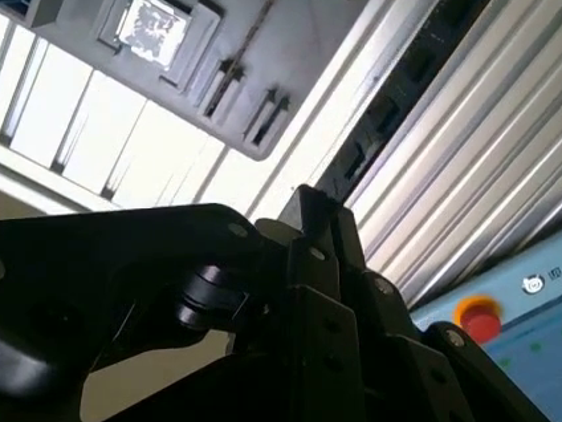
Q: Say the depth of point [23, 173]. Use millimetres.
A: Maybe 393mm.
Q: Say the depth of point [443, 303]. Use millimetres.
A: Maybe 405mm.
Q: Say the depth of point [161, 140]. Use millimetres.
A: Maybe 381mm.
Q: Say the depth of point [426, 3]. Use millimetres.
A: Maybe 339mm.
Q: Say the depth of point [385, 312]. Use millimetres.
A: Maybe 109mm.
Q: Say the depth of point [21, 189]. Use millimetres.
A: Maybe 397mm.
